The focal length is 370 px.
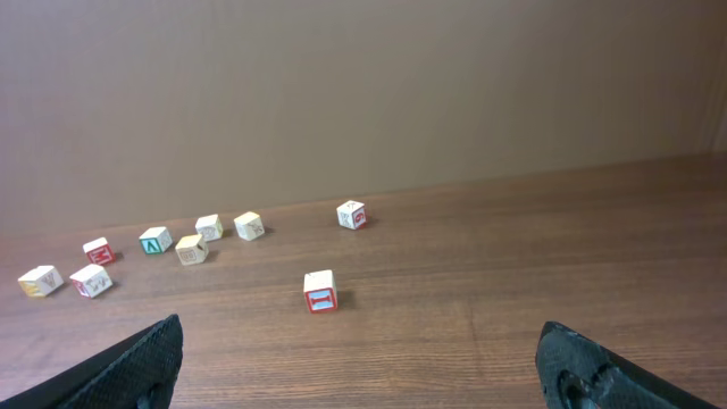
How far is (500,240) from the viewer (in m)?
0.455

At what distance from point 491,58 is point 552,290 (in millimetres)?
352

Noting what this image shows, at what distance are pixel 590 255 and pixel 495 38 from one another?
32.9 cm

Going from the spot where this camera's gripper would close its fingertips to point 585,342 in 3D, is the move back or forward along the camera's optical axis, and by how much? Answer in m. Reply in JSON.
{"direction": "back", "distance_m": 0.017}

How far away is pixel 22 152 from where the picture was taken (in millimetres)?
628

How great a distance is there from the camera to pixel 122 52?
55.2 cm

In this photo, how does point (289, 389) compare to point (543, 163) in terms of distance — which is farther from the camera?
point (543, 163)

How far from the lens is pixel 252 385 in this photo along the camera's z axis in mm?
314

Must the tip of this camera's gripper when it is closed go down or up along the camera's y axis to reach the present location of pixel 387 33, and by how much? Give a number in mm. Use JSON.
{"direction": "up", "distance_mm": 281}

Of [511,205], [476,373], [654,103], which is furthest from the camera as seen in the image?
[654,103]

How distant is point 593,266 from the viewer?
0.386m

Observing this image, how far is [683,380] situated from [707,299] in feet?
0.351

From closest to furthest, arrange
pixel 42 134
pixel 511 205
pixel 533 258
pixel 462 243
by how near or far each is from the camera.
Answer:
1. pixel 533 258
2. pixel 462 243
3. pixel 511 205
4. pixel 42 134

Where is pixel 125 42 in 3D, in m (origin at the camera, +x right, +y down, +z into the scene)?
(-0.351, -0.240, 0.545)

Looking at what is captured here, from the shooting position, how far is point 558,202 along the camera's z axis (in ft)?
1.700

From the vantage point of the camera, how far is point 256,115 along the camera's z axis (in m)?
0.590

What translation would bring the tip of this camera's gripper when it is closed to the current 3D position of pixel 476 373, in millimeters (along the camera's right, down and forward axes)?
(93, 101, 198)

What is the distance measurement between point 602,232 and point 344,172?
379mm

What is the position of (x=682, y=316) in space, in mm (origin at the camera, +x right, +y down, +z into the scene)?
(275, 97, 312)

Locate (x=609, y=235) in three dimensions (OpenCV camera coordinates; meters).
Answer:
(0.294, 0.038, 0.432)

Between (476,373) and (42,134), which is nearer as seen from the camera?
(476,373)

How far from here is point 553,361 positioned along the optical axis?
0.087 m

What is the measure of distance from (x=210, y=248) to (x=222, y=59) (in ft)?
0.932

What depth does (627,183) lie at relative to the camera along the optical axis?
0.539 m

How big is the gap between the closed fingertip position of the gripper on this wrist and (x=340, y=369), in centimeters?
24.7

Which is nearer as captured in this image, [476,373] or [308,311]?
[476,373]

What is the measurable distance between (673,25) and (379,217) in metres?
0.500
